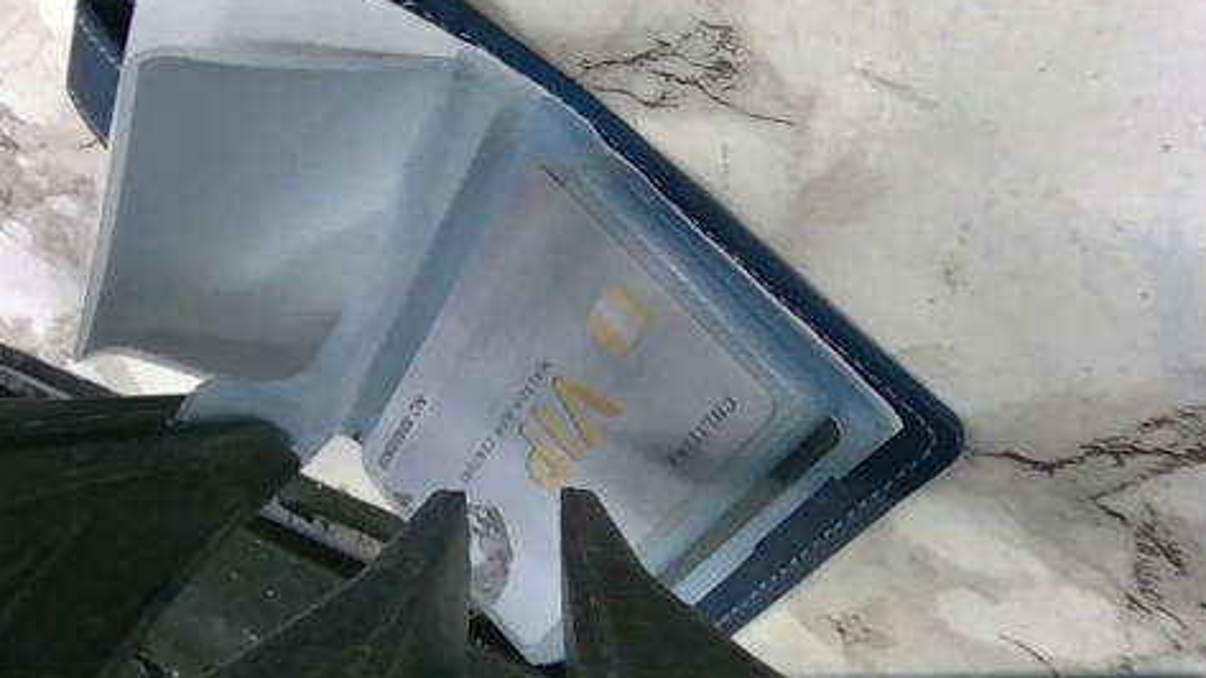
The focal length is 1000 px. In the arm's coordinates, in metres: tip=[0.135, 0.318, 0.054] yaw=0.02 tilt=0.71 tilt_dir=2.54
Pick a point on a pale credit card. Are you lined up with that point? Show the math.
Pale credit card: at (559, 375)
Spot straight below the gripper: (609, 436)
Offset right in the image ≈ -0.011 m
Offset up in the image ≈ 0.007 m
Image right, in the arm's axes = (cos(yaw), sin(yaw)) = (cos(0.02), sin(0.02)) = (1.000, 0.020)
Image up, in the arm's axes = (-sin(yaw), cos(yaw)) = (-0.020, 1.000)
Move = offset right · image right + offset up · image up = -0.011 · (1.000, 0.020) + 0.007 · (-0.020, 1.000) = (-0.011, 0.007) m
New position = tip + move = (0.135, 0.318) + (-0.011, 0.007) = (0.124, 0.325) m
Distance to move = √((-0.011)² + 0.007²) = 0.013 m
Lined up (within 0.02 m)? 0.013 < 0.02, so yes
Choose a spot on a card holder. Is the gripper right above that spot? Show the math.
Card holder: at (378, 223)
Spot straight below the gripper: (609, 436)
Offset right in the image ≈ -0.048 m
Offset up in the image ≈ 0.028 m
Image right, in the arm's axes = (cos(yaw), sin(yaw)) = (cos(0.02), sin(0.02)) = (1.000, 0.020)
Image up, in the arm's axes = (-sin(yaw), cos(yaw)) = (-0.020, 1.000)
Move = offset right · image right + offset up · image up = -0.048 · (1.000, 0.020) + 0.028 · (-0.020, 1.000) = (-0.049, 0.027) m
New position = tip + move = (0.135, 0.318) + (-0.049, 0.027) = (0.086, 0.345) m
Distance to move = √((-0.049)² + 0.027²) = 0.056 m
Lined up (within 0.02 m)? 0.056 ≥ 0.02, so no
